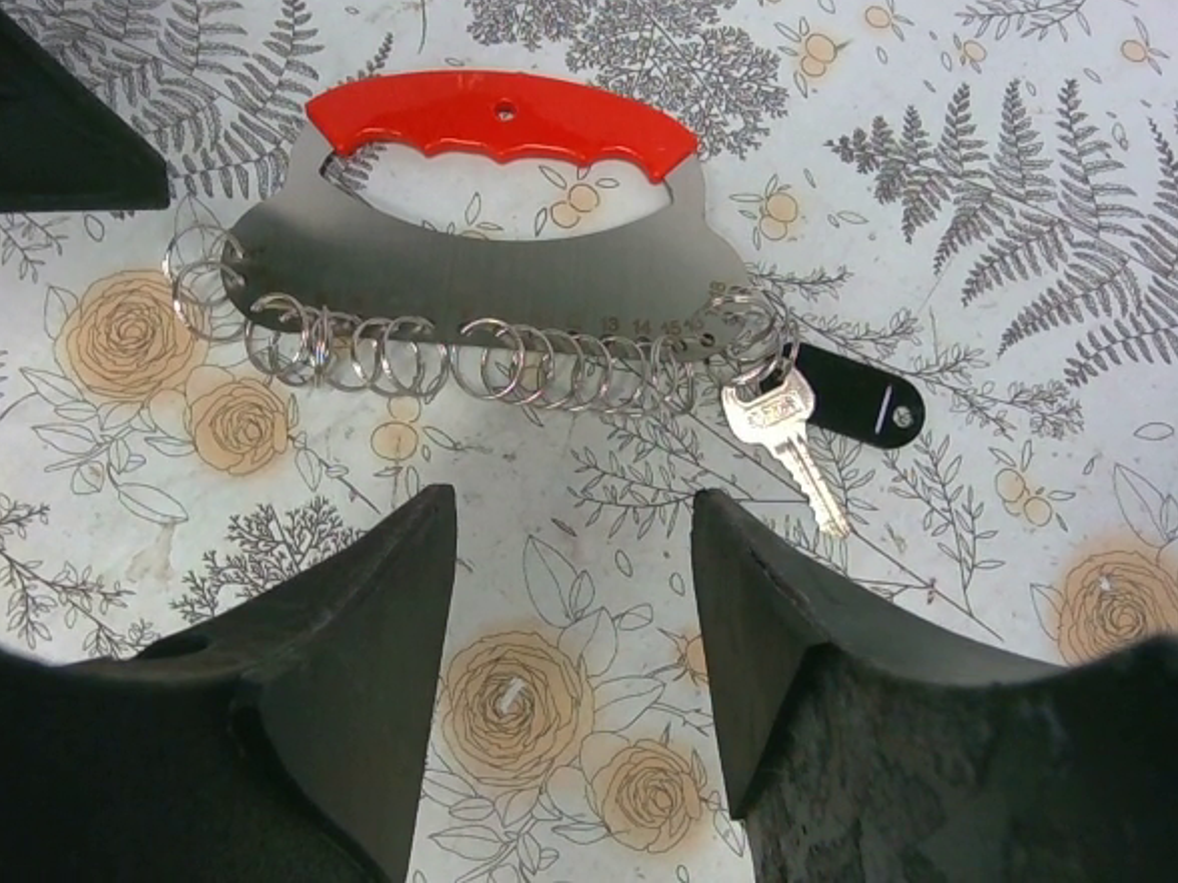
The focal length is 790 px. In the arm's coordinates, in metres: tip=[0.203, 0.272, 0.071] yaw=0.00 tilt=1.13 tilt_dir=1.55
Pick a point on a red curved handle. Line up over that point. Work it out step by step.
Red curved handle: pixel (503, 117)
Spot straight below the gripper: (564, 540)
Offset right in the picture ≈ -0.019 m
Offset up in the picture ≈ 0.126 m
Picture right, in the arm's axes = (cos(yaw), sin(yaw)) = (cos(0.00), sin(0.00)) = (1.000, 0.000)
Picture up, in the arm's axes = (-sin(yaw), cos(yaw)) = (0.000, 1.000)
Move = offset right * picture right + offset up * picture up = -0.019 * (1.000, 0.000) + 0.126 * (0.000, 1.000) = (-0.019, 0.126) m
New position = tip + move = (0.203, 0.272) + (-0.019, 0.126) = (0.184, 0.398) m
Length of the move = sqrt((-0.019)^2 + 0.126^2) = 0.127 m
Lined up already (within 0.02 m)? 0.127 >= 0.02, so no
